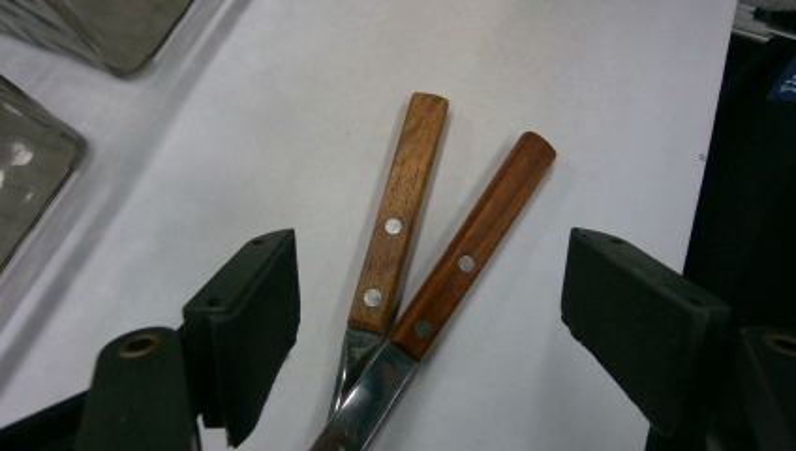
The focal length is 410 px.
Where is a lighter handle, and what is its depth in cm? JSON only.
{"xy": [398, 213], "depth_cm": 14.9}
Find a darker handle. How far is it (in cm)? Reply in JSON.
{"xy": [474, 248], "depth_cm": 14.5}
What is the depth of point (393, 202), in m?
0.151
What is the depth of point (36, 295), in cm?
14.8
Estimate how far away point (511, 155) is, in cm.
15.9
